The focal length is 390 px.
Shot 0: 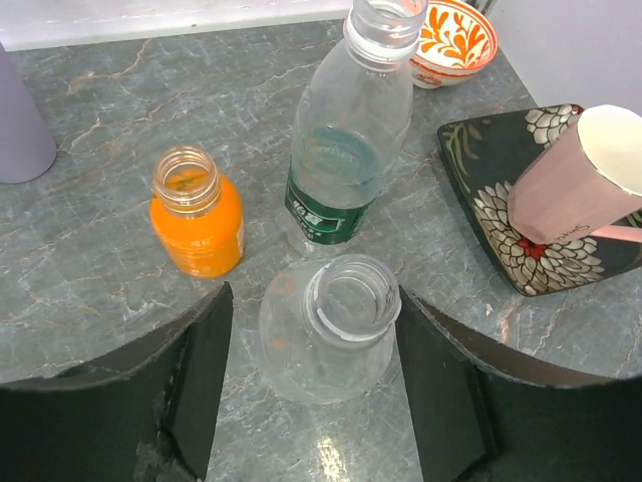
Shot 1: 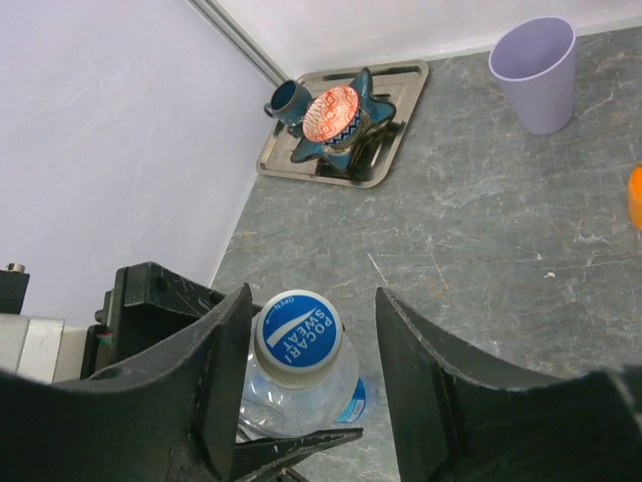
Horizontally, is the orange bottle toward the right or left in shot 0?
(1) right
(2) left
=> 2
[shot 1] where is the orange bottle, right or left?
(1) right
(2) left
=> 1
